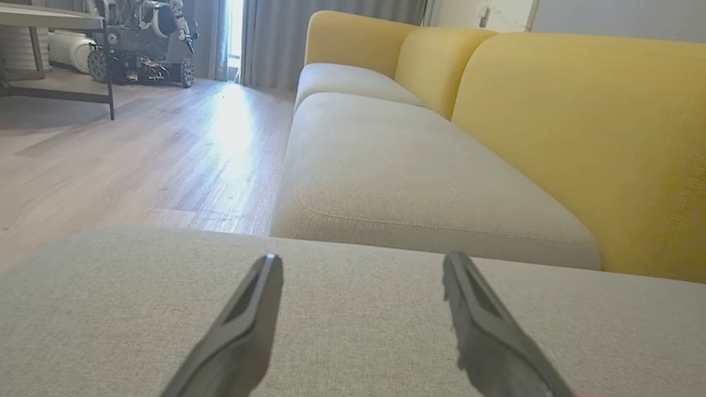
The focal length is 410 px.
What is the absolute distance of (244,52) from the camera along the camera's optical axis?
353.0 centimetres

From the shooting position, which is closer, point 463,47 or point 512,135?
point 512,135

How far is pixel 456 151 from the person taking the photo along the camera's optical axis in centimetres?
98.2

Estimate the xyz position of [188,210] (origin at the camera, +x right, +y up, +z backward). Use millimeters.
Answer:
(-510, -39, -1270)

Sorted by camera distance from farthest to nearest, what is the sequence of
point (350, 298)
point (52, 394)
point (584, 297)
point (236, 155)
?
point (236, 155) → point (584, 297) → point (350, 298) → point (52, 394)

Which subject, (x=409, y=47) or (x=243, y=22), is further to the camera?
(x=243, y=22)

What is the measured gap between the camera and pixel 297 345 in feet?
0.93

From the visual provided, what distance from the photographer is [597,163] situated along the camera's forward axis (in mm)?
790

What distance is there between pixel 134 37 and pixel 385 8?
76.93 inches

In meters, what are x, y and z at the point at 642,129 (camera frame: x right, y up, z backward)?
(0.500, 0.119, -0.696)

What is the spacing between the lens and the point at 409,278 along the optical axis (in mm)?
397

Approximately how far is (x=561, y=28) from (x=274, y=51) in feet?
8.31

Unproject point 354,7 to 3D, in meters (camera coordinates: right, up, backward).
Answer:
(0.011, 1.583, -3.513)

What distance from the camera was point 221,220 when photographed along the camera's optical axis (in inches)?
49.24

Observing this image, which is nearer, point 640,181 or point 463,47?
point 640,181

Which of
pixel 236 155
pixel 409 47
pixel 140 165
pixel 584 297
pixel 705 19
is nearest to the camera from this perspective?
pixel 584 297

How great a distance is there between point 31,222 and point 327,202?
925 mm

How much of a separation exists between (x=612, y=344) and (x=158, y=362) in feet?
1.16

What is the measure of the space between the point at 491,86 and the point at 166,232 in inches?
45.93

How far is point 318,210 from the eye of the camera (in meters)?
0.63

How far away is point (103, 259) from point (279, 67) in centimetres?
346.8

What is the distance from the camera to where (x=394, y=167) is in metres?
0.78

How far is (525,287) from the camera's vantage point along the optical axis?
0.41 m
